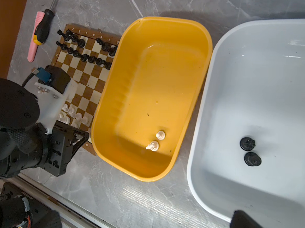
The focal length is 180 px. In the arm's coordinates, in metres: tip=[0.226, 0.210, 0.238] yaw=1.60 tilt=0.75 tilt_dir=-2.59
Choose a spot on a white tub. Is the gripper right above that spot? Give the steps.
White tub: at (225, 89)
Spot straight below the gripper: (195, 176)
Error right in the image ≈ 0.049 m
Error up in the image ≈ 0.126 m
Image right, in the arm's axes = (cos(yaw), sin(yaw)) = (cos(1.60), sin(1.60)) = (-0.029, 1.000)
Image up, in the arm's axes = (-sin(yaw), cos(yaw)) = (-1.000, -0.029)
Move = error right * image right + error up * image up = 0.049 * (-0.029, 1.000) + 0.126 * (-1.000, -0.029) = (-0.127, 0.045) m
Goal = tip + move = (0.226, 0.210) + (-0.127, 0.045) = (0.099, 0.255) m
Length of the move = sqrt((-0.127)^2 + 0.045^2) = 0.135 m
Lined up (within 0.02 m)? 0.135 >= 0.02, so no
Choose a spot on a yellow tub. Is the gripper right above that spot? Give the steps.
Yellow tub: at (117, 81)
Spot straight below the gripper: (195, 176)
Error right in the image ≈ -0.138 m
Error up in the image ≈ 0.156 m
Image right, in the arm's axes = (cos(yaw), sin(yaw)) = (cos(1.60), sin(1.60)) = (-0.029, 1.000)
Image up, in the arm's axes = (-sin(yaw), cos(yaw)) = (-1.000, -0.029)
Move = error right * image right + error up * image up = -0.138 * (-0.029, 1.000) + 0.156 * (-1.000, -0.029) = (-0.152, -0.143) m
Goal = tip + move = (0.226, 0.210) + (-0.152, -0.143) = (0.074, 0.067) m
Length of the move = sqrt((-0.152)^2 + (-0.143)^2) = 0.209 m
Lined up (within 0.02 m)? 0.209 >= 0.02, so no
